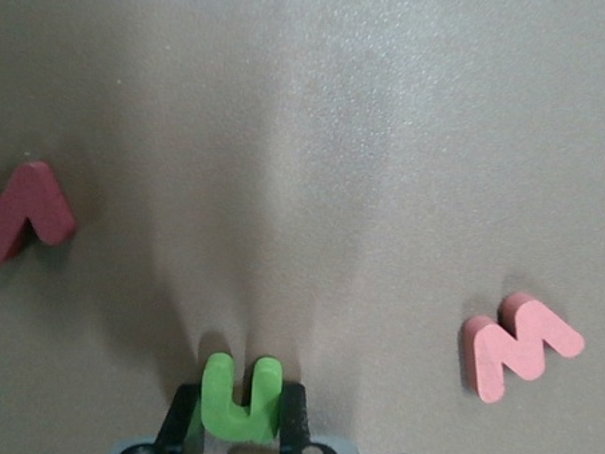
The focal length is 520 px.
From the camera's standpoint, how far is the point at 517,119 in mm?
152

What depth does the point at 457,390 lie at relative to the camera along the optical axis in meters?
0.166

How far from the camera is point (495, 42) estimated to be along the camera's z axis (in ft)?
0.482

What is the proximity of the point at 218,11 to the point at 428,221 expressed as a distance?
84 millimetres

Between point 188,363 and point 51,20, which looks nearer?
point 51,20

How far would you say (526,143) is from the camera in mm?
153

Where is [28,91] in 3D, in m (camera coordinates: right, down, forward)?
(-0.075, -0.037, 0.136)

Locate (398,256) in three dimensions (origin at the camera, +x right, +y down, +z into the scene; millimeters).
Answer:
(28, 9, 156)

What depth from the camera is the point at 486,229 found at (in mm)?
157

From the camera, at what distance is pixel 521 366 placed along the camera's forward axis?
15.8 cm

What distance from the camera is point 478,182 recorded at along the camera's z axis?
0.154m

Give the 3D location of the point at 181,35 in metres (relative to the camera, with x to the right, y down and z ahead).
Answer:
(-0.033, -0.052, 0.137)

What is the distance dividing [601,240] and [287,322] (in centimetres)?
9.9

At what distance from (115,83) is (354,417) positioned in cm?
12.2

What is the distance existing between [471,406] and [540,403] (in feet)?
0.074

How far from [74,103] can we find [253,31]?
0.053 meters

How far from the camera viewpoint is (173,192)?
145 millimetres

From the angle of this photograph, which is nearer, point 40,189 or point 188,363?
point 40,189

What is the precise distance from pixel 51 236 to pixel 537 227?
0.459 ft

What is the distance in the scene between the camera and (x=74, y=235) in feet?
0.475
